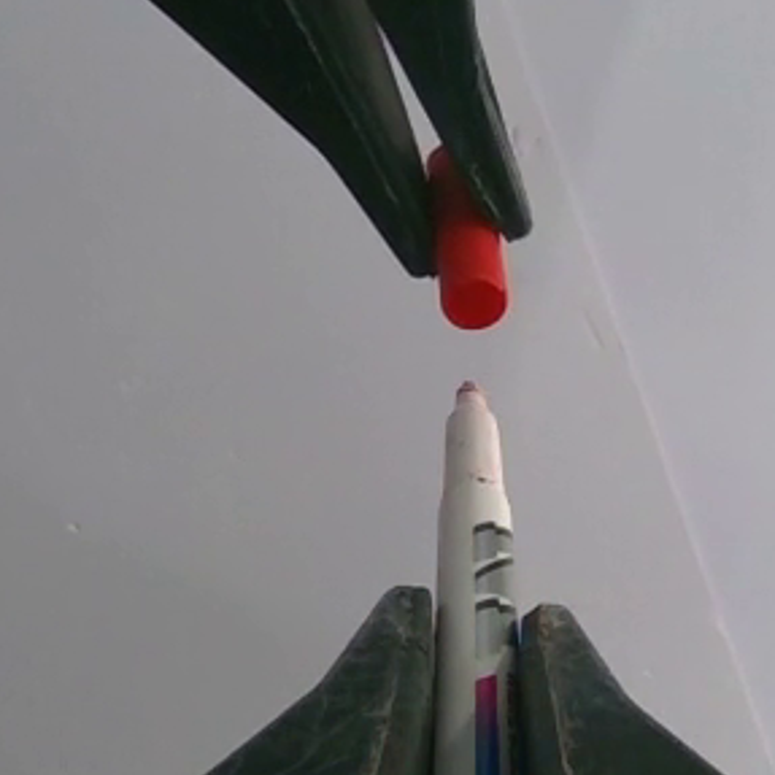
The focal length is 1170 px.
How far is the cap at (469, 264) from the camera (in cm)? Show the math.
True size ≈ 2.6 cm
Opposite edges: (461, 174), (476, 327)
Size in pixels = √((476 - 461)² + (327 - 174)²) = 154 px
Depth = focal length × true size / size in pixels = 1170 × 2.6 / 154 = 19.8 cm
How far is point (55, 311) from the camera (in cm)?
69.0
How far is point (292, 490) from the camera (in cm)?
70.6
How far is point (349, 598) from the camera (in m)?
0.709
